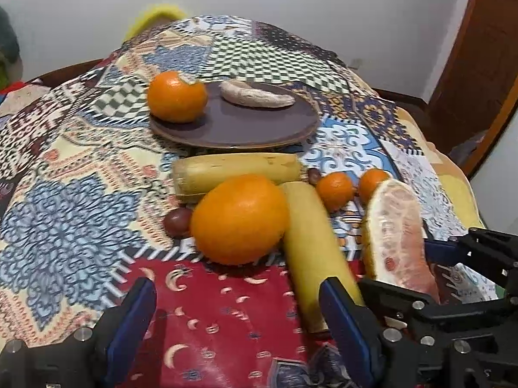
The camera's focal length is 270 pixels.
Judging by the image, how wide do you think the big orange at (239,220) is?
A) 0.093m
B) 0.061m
B

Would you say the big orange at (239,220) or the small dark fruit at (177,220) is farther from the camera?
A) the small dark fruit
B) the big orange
A

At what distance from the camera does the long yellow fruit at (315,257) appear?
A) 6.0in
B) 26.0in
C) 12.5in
A

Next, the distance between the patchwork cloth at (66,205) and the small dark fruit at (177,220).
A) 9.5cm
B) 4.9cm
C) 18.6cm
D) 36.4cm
A

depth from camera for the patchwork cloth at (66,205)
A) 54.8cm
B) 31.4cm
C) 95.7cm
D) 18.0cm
D

